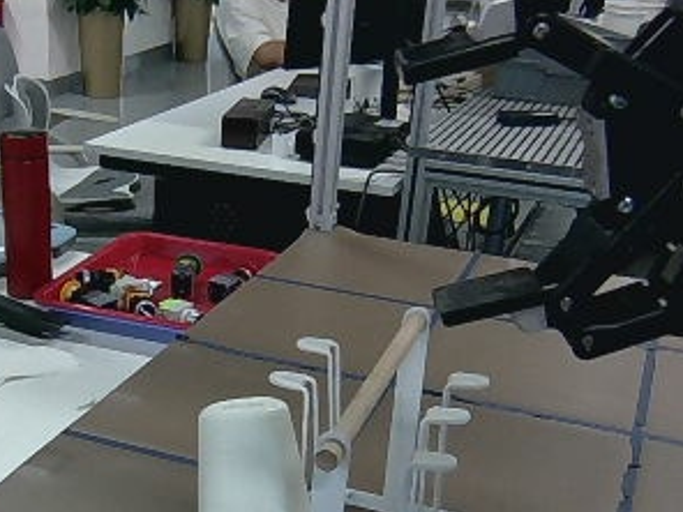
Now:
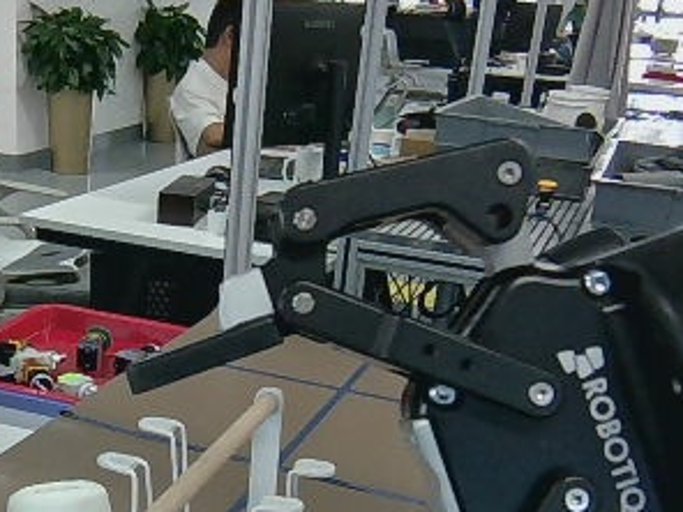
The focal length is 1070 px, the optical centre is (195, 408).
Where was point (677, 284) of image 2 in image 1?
moved
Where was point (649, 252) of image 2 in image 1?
moved
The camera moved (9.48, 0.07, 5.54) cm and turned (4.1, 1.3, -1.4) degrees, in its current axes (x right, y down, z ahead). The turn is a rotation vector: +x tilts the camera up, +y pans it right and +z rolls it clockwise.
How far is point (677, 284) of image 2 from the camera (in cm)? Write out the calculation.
Match in image 1: it moved, so can't triangulate
Depth by eye ~ 23.3 cm
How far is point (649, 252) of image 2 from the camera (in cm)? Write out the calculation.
Match in image 1: it moved, so can't triangulate
Depth by eye ~ 24.3 cm
